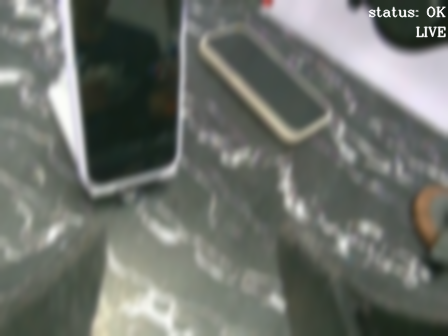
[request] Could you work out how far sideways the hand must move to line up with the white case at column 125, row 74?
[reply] 4.1 cm left
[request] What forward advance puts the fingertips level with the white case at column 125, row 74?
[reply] 12.4 cm
